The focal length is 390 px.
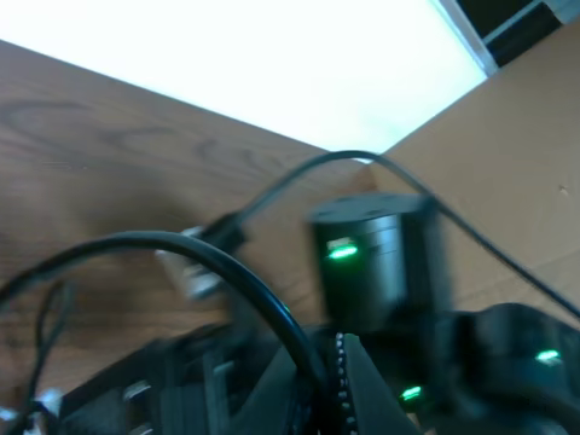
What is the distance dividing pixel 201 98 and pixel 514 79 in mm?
668

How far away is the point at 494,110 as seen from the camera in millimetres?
841

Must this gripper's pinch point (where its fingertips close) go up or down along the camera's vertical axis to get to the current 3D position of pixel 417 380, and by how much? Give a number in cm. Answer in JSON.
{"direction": "down", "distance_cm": 4.4}

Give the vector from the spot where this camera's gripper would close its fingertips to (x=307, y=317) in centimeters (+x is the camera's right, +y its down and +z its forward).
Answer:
(2.0, 11.3, 48.5)

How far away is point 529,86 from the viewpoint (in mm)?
797

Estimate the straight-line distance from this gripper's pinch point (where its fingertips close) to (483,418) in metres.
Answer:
0.103

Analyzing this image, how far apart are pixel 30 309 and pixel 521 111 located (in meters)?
0.903

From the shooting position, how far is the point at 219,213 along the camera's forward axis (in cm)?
55.6

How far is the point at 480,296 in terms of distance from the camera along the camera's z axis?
0.836 m

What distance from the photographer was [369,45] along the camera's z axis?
641 mm

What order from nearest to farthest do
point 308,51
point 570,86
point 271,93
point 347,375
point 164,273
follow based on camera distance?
point 347,375 → point 164,273 → point 308,51 → point 271,93 → point 570,86

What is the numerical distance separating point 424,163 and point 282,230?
47.8cm

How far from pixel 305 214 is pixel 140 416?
0.535m

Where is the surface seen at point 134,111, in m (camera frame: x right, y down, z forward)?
(-0.204, -0.140, 0.536)

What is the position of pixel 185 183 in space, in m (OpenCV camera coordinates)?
(-0.139, -0.046, 0.539)

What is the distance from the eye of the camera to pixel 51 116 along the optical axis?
0.445 meters

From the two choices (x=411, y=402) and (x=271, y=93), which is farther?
(x=271, y=93)

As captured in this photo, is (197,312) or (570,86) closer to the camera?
(197,312)

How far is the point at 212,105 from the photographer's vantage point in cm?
64.8

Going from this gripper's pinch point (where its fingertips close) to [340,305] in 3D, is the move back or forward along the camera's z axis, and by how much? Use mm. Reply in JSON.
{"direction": "forward", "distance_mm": 93}

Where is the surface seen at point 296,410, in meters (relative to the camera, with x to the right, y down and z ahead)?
(0.001, 0.033, 0.067)

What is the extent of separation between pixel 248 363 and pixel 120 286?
24.4 centimetres

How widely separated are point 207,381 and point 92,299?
0.235 metres

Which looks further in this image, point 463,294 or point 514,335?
point 463,294

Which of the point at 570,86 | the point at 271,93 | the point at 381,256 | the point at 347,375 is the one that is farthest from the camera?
the point at 570,86

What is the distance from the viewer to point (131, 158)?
49.5 cm

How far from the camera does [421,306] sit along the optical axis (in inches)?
7.03
